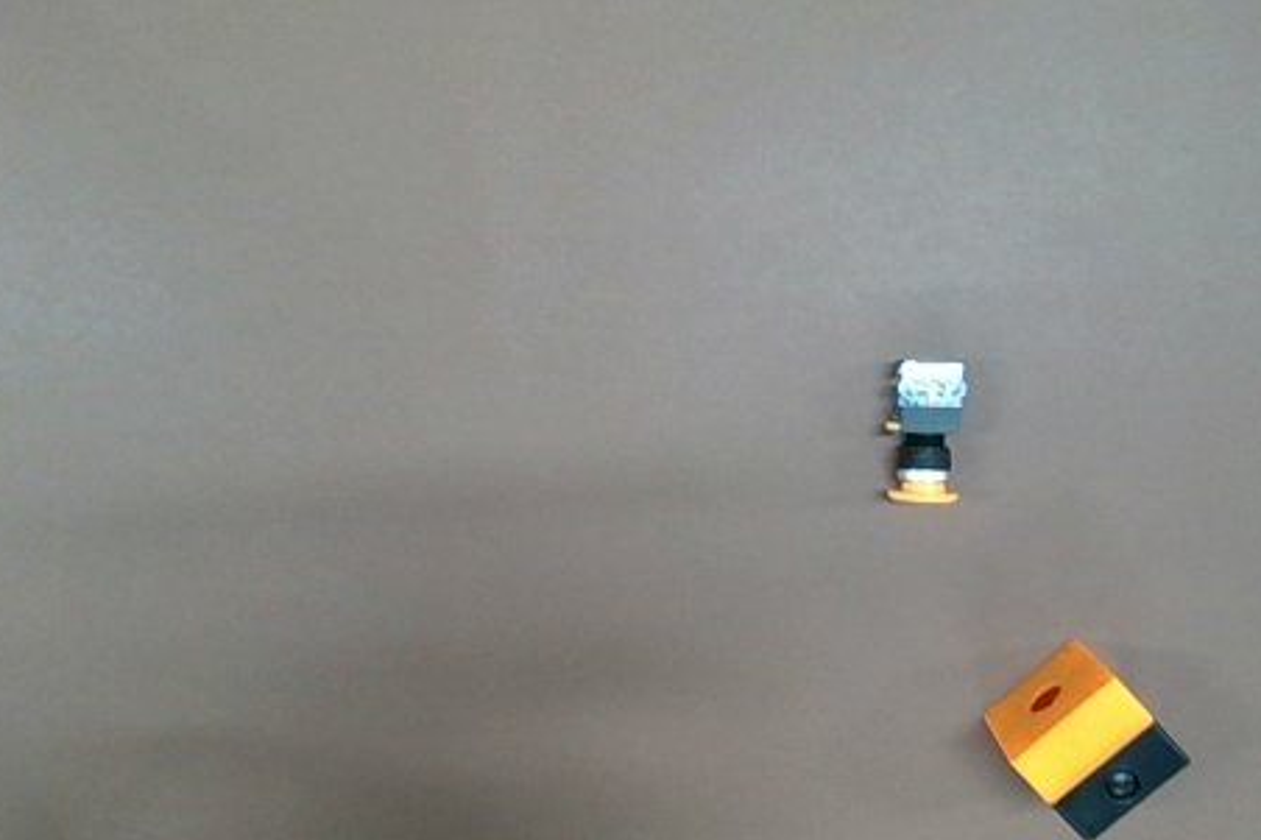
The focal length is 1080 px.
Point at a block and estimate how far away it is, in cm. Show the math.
Pixel: (1081, 740)
Edges: (1029, 678), (1138, 806)
Size in pixels = sqrt((1138 - 1029)^2 + (806 - 678)^2) = 168 px
Actual size: about 9.0 cm
Depth = focal length * actual size / size in pixels = 1080 * 9.0 / 168 = 57.9 cm
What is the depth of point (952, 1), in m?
0.557
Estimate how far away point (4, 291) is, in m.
0.617
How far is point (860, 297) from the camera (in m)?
0.594
